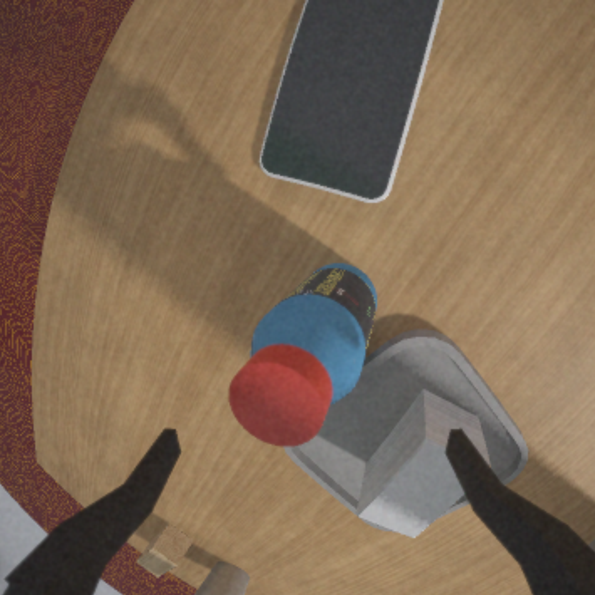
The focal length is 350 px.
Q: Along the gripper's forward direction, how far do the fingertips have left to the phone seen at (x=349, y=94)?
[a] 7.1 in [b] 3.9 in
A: [b]
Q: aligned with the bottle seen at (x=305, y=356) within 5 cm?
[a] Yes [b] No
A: [a]
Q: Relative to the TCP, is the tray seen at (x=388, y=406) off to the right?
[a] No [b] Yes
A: [b]
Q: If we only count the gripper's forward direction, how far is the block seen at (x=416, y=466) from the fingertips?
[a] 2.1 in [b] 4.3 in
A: [a]
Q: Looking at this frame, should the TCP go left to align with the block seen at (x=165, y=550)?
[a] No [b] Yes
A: [b]
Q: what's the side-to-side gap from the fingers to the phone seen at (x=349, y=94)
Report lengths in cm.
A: 1.9 cm to the right
